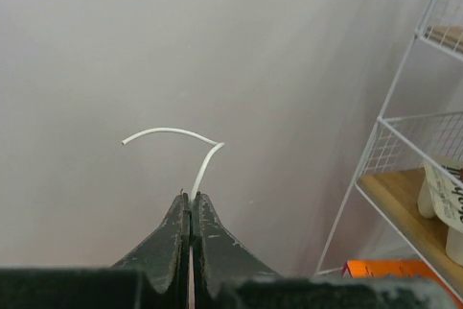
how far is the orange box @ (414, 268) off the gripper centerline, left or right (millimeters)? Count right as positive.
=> 260
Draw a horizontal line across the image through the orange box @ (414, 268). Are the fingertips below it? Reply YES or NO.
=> NO
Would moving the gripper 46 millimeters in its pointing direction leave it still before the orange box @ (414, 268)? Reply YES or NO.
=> YES
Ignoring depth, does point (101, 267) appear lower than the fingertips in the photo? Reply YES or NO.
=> YES
